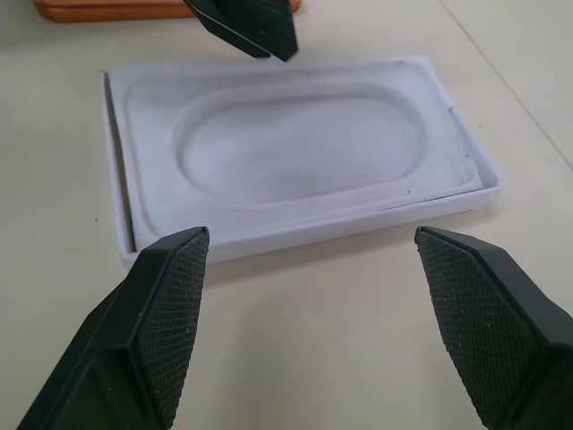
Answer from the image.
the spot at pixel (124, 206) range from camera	14.0cm
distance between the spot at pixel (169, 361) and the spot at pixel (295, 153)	12.7cm
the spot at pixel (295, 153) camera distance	17.7cm
